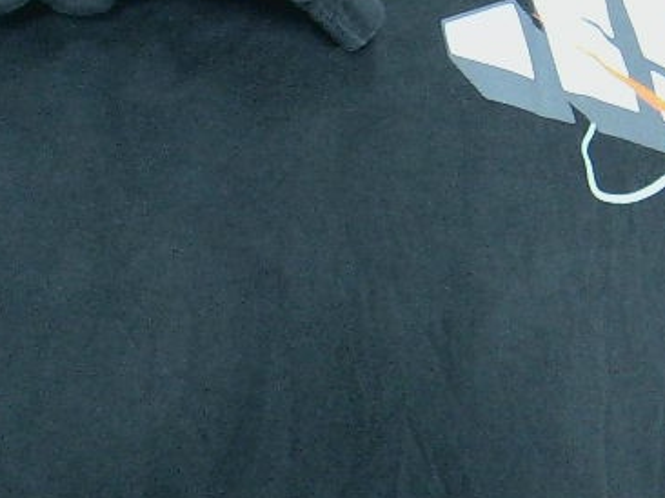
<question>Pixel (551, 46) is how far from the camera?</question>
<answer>~35.1 cm</answer>
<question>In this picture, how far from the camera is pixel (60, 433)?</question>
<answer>~23.5 cm</answer>
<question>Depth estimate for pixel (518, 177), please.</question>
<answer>~33.0 cm</answer>
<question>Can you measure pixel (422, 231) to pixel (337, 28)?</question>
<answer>~7.7 cm</answer>
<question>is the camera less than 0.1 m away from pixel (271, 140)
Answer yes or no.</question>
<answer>no</answer>
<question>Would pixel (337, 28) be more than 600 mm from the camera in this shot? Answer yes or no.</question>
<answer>no</answer>
